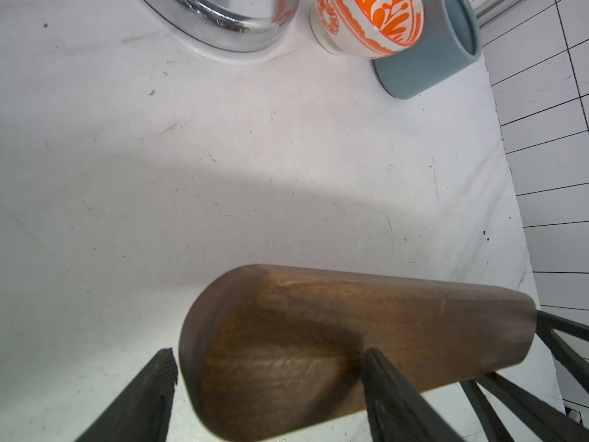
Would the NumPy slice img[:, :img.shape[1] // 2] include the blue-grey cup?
no
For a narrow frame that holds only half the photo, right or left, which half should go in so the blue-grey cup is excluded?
left
